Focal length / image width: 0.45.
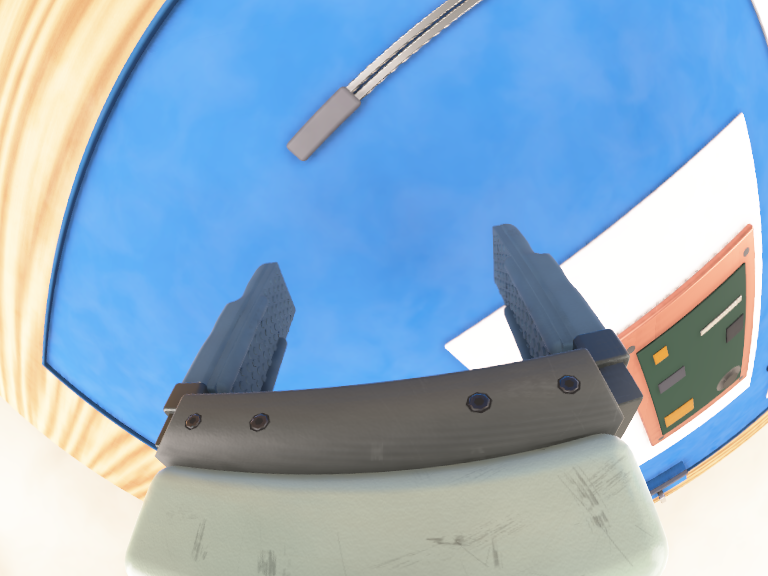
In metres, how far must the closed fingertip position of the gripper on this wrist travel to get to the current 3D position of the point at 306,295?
0.089

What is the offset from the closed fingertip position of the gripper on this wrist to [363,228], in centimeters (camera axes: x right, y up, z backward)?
(-1.3, 2.6, -4.5)

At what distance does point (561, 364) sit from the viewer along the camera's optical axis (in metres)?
0.061

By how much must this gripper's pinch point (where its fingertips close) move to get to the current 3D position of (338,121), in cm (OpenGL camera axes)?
(-2.4, 7.6, -0.7)

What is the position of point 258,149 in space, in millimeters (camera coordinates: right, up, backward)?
(-69, 76, -172)

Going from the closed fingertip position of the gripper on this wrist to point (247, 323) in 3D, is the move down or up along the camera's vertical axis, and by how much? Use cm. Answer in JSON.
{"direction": "down", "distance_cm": 2.0}

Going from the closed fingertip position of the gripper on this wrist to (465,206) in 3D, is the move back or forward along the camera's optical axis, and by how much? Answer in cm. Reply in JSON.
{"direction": "forward", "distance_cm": 3.6}

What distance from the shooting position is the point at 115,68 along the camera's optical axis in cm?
14.1

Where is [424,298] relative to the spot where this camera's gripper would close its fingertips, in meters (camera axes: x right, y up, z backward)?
(0.025, -0.015, -0.071)

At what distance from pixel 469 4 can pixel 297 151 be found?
11.7 cm

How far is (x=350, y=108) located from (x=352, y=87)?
1.1cm

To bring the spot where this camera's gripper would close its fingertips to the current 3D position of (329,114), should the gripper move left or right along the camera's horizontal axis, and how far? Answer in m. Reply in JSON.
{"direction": "left", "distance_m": 0.029}

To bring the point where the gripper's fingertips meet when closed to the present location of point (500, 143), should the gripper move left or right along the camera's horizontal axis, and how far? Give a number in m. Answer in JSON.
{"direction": "right", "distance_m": 0.061}

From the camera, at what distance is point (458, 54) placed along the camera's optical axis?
0.144m

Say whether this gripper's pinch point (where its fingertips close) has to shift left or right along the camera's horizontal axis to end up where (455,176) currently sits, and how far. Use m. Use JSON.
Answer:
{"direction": "right", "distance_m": 0.038}

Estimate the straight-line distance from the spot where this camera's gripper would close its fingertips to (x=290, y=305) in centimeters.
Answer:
4.9

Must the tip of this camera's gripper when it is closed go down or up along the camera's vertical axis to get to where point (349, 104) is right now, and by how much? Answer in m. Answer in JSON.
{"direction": "up", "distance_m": 0.083}

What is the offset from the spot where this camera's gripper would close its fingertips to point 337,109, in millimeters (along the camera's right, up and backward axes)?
(-25, 81, -3)

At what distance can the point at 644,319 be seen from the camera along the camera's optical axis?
0.223 m
